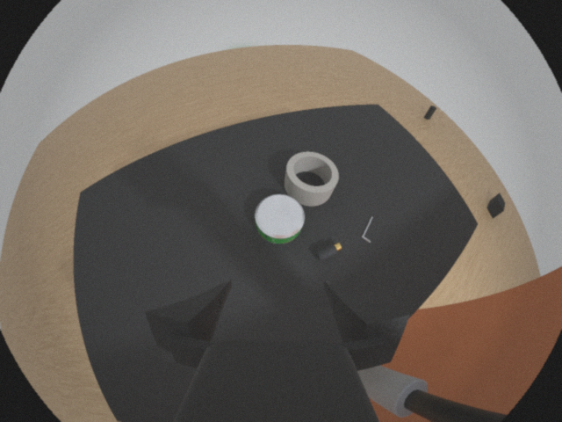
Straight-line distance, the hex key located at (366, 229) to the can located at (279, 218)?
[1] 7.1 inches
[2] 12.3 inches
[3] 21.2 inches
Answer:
1
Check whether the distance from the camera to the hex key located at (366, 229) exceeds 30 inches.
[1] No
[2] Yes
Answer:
1
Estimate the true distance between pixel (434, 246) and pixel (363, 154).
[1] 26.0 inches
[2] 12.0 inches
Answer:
2
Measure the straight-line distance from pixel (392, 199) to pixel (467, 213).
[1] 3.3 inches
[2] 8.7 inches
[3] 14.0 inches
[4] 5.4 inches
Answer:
3
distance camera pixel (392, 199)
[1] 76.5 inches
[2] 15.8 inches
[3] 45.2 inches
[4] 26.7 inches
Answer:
2
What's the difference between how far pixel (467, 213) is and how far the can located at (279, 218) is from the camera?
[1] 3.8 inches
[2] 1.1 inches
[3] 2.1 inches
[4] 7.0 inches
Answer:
1
